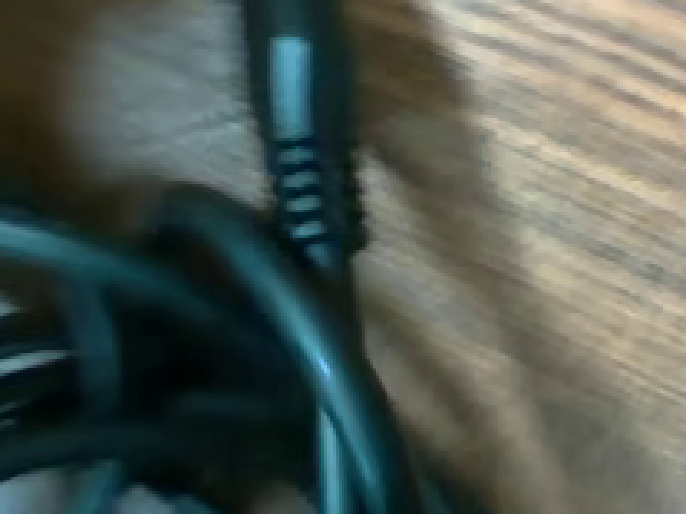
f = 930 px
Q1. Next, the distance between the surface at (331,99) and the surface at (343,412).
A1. 1.4 inches

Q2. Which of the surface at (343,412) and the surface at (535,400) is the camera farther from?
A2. The surface at (535,400)

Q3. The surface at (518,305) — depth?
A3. 4.5 inches

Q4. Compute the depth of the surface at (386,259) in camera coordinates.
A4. 4.6 inches

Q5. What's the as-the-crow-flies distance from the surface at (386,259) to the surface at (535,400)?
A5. 1.0 inches

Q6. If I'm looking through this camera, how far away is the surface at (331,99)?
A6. 4.1 inches

